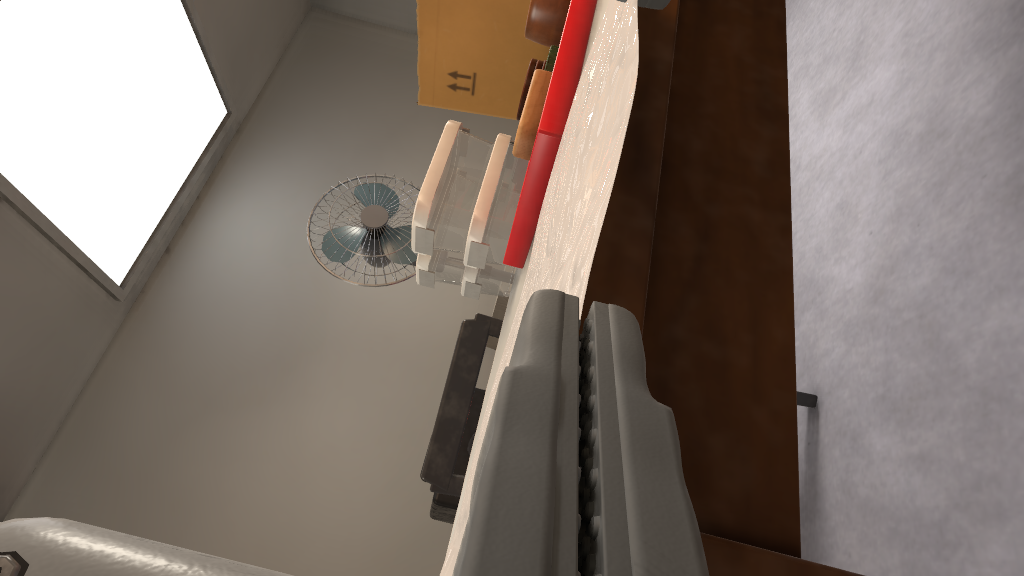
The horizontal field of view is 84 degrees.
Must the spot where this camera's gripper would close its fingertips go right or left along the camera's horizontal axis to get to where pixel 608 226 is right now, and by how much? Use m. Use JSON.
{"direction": "right", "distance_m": 0.020}

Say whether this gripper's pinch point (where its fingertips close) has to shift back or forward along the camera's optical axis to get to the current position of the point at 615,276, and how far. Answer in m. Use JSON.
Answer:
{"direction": "forward", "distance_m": 0.057}

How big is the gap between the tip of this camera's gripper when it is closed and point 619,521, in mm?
78

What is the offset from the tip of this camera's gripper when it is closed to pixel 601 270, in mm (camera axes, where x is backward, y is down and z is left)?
(-57, -9, -16)

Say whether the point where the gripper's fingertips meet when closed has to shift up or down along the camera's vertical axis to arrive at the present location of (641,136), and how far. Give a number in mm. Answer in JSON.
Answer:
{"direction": "up", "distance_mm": 66}

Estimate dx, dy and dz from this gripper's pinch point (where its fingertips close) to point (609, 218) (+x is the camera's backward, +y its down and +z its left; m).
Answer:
(-0.068, -0.029, -0.021)

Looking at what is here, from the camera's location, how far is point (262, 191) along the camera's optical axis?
3.593 m

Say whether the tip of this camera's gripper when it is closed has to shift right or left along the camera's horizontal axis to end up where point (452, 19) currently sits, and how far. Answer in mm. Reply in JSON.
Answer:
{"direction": "left", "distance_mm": 104}

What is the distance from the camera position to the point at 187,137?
3239mm

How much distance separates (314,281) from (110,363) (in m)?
1.110

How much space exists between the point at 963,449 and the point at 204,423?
10.191 feet

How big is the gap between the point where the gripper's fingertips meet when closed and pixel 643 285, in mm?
65

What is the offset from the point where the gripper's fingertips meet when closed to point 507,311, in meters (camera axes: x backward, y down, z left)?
(-0.594, 0.028, 0.022)

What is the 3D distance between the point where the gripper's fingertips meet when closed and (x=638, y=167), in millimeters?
103

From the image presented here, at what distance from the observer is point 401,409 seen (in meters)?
3.105

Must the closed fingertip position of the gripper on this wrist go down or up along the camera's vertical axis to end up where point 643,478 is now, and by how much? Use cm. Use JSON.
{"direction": "down", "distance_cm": 2.3}

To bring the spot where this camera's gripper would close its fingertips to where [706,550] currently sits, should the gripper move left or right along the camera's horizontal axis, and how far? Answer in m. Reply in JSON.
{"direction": "right", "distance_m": 0.049}

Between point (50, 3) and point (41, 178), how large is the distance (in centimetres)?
68.0

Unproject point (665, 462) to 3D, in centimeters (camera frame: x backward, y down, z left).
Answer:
(-8.3, 2.6, -2.3)

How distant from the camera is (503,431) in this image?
0.266 feet
